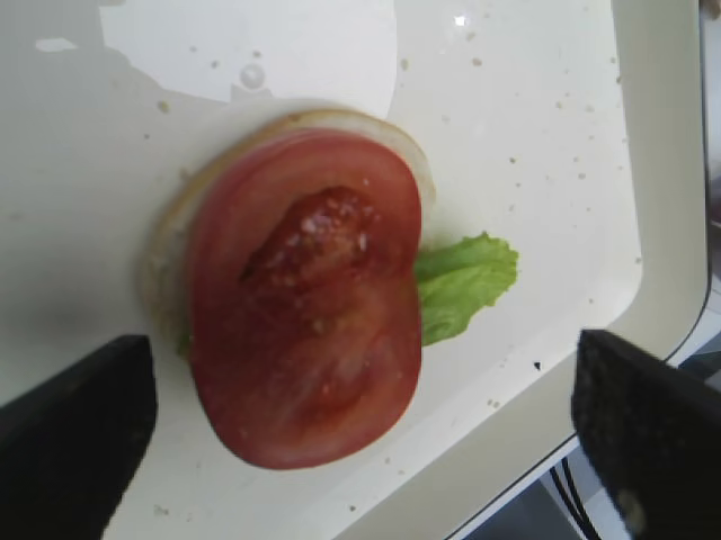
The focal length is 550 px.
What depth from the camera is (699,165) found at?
0.648 feet

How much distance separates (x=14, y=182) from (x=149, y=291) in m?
0.039

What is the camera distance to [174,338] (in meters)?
0.146

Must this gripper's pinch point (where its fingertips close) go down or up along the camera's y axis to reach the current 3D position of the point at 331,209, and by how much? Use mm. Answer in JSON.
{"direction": "up", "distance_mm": 36}

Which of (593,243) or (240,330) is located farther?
(593,243)

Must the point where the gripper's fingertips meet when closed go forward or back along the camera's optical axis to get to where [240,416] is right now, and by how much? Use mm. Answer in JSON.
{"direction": "forward", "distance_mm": 18}

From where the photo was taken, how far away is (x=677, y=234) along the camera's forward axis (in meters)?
0.223

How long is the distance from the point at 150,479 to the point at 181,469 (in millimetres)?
81

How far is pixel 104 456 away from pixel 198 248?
0.176 feet

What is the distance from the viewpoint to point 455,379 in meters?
0.219

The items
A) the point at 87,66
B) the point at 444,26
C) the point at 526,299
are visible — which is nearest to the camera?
the point at 87,66

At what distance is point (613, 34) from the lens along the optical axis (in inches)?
7.31

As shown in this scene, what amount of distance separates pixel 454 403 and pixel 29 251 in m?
0.161

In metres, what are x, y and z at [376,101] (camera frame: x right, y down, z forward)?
(0.004, -0.040, 0.156)

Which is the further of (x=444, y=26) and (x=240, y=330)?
(x=444, y=26)

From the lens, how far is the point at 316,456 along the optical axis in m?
0.151

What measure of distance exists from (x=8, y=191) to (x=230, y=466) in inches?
4.35

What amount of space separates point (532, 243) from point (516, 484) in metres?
0.097

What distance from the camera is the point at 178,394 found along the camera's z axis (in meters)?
0.114

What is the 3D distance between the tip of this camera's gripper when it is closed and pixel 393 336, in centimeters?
3.5

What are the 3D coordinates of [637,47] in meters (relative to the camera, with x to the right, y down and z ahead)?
(0.092, -0.065, 0.185)

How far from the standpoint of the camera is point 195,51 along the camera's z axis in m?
0.131

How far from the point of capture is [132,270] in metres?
0.144

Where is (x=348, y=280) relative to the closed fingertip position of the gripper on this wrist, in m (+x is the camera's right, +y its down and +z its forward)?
(-0.004, -0.019, 0.020)

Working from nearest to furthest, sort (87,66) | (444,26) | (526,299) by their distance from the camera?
(87,66)
(444,26)
(526,299)

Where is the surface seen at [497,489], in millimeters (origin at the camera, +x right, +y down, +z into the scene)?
(54, 97, 220)

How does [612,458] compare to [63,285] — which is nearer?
[612,458]
